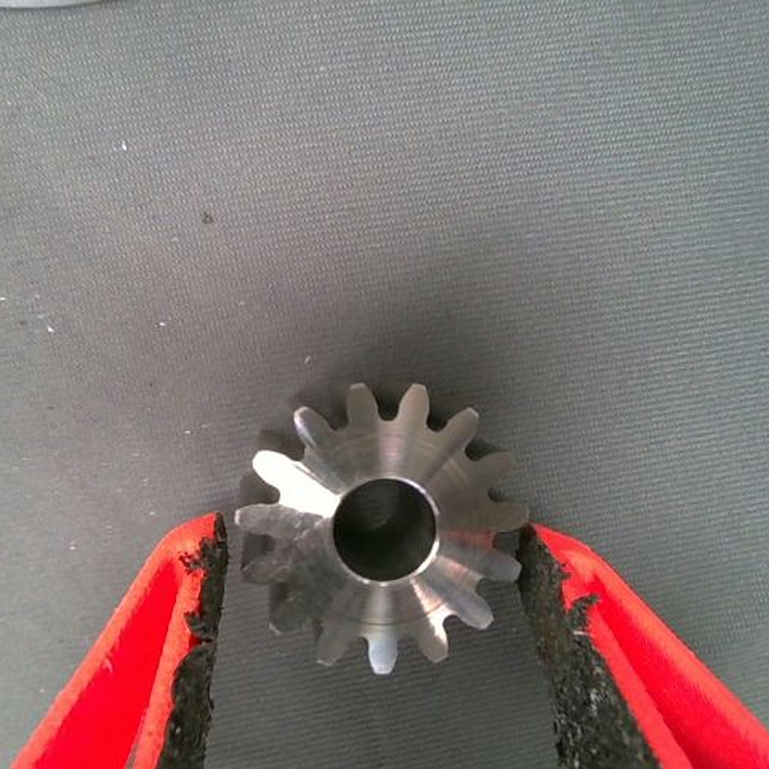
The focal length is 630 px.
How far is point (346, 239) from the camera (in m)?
0.108
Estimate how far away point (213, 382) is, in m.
0.107
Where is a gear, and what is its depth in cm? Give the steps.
Location: (380, 527)
Edges: (242, 570), (489, 495)
Apparent span = sqrt((489 - 242)^2 + (570 - 495)^2) = 258 px
True span: about 3.8 cm
Distance from the camera = focal length * true span / apparent span = 630 * 3.8 / 258 = 9.3 cm
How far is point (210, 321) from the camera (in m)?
0.107
